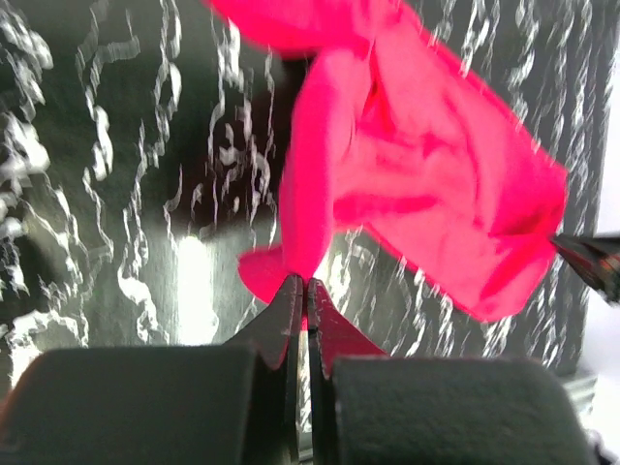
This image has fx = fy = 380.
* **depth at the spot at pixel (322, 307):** 4.2 in
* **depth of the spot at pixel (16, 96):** 11.2 in
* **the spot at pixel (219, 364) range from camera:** 1.3 in
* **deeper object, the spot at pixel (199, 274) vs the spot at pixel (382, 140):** the spot at pixel (382, 140)
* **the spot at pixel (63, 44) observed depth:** 11.6 in
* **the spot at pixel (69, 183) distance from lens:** 12.0 in
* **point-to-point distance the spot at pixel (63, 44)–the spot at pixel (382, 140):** 12.0 in
